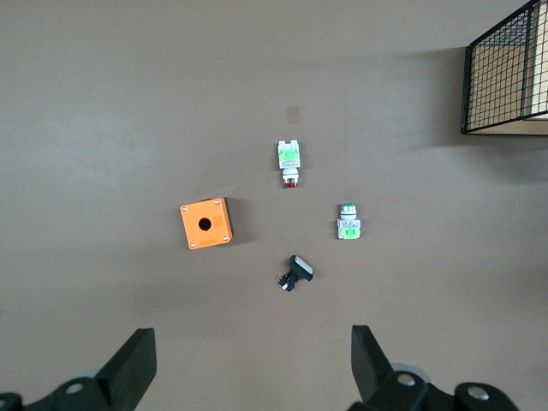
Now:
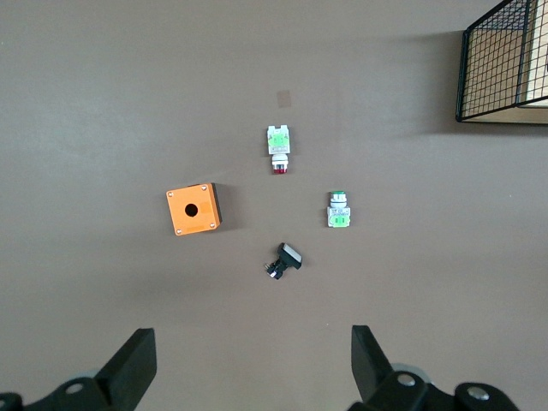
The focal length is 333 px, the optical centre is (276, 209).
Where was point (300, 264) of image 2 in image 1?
[311, 276]
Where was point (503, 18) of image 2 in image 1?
[504, 35]
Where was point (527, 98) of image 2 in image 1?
[532, 111]
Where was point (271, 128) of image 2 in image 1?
[281, 142]
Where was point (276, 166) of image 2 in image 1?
[286, 180]
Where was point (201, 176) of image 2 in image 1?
[213, 191]
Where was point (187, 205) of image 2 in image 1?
[201, 220]
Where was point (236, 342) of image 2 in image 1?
[249, 355]
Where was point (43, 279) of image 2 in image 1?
[57, 294]
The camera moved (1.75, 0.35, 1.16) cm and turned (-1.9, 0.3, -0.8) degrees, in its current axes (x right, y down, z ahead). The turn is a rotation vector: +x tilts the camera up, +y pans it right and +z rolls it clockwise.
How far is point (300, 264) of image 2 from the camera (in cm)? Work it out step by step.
Match in image 1: (311, 276)
Lens distortion: small
Without the rotation = (311, 276) rotated by (1.9, -0.3, 0.8) degrees = (308, 265)
Shift in x = 308 − 300 = 8 px, too small to triangulate
Depth ≈ 59.9 cm
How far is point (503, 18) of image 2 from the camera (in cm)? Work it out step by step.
Match in image 1: (504, 35)
Lens distortion: small
Without the rotation = (504, 35) rotated by (1.9, -0.3, 0.8) degrees = (508, 25)
Shift in y = 25 − 18 = 7 px, too small to triangulate
Depth ≈ 51.2 cm
